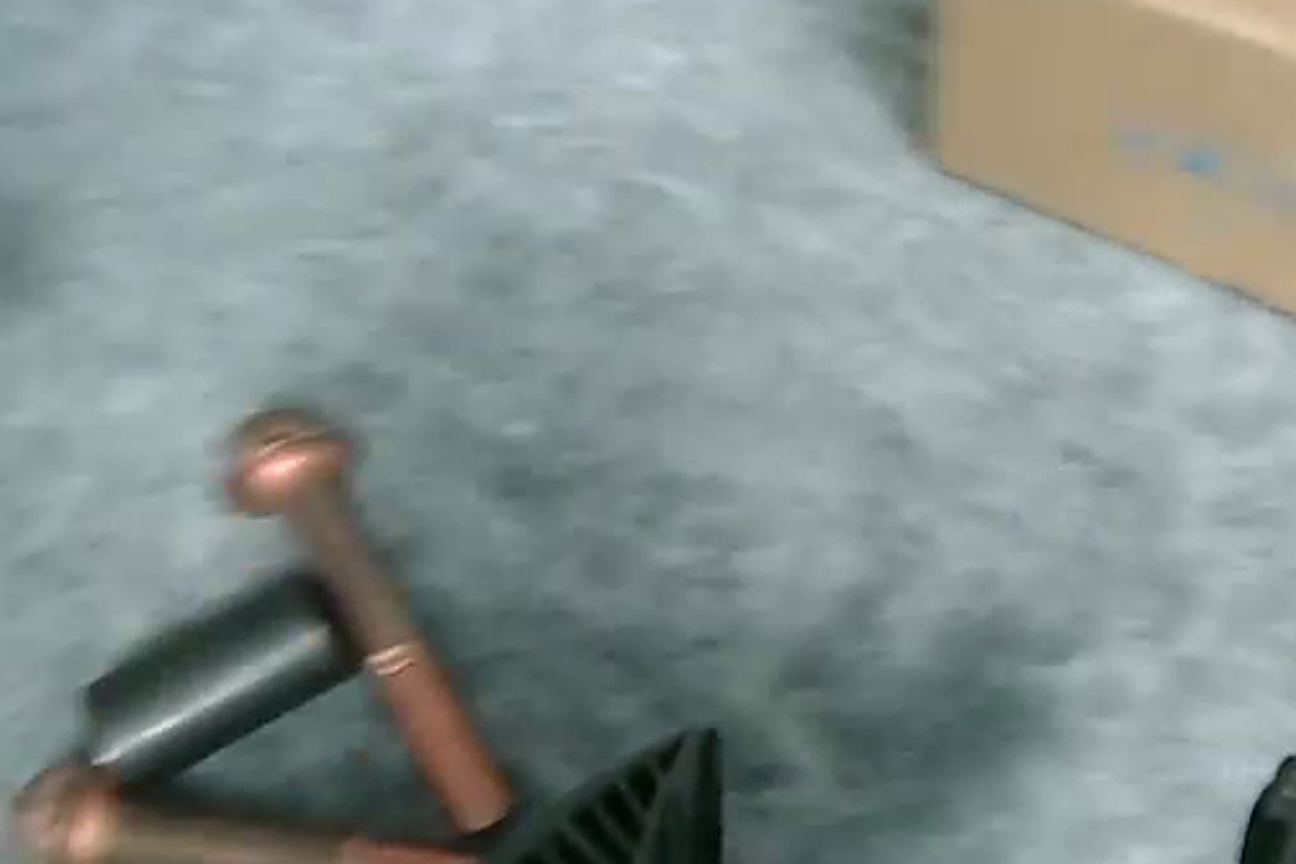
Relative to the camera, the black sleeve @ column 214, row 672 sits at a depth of 16 centimeters.
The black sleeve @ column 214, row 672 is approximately 2 centimeters in width.
